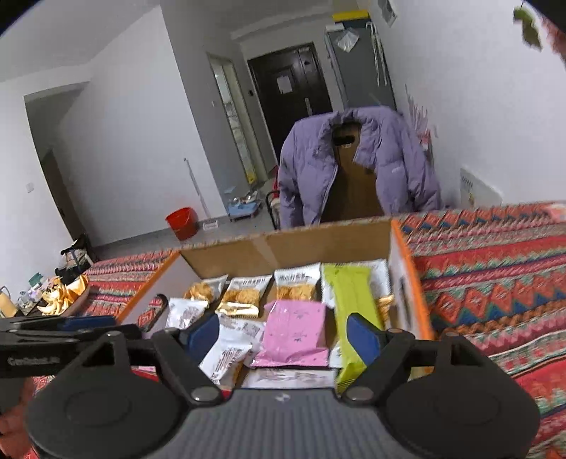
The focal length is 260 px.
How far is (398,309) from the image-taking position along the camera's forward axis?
0.26 metres

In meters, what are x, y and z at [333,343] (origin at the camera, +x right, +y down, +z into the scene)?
(0.048, 0.088, 0.249)

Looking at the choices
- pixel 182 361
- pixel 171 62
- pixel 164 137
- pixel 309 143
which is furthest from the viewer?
pixel 164 137

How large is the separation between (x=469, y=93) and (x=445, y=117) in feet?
1.26

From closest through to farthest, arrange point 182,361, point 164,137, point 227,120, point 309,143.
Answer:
point 182,361, point 309,143, point 164,137, point 227,120

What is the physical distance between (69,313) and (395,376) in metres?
0.63

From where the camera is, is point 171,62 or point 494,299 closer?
point 494,299

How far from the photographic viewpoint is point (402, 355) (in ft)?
0.24

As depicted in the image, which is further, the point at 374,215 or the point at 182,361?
the point at 374,215

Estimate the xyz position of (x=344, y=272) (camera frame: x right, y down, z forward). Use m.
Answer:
(0.066, 0.019, 0.285)

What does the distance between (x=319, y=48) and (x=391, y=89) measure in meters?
2.11

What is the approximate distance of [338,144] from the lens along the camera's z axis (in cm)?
96.7

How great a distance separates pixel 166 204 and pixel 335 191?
249.6cm

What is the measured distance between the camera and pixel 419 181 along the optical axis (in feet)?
2.85

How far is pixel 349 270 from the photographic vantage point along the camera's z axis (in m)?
0.29

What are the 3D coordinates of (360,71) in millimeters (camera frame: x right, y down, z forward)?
(764, -1857, 2101)

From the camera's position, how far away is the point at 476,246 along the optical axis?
0.31m

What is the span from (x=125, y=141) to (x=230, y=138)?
1.33 metres

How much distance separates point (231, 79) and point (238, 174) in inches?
64.32

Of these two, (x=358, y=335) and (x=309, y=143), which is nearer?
(x=358, y=335)

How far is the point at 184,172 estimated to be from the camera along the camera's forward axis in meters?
2.62

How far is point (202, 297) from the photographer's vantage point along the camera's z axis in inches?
13.73

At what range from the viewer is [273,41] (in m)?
3.31
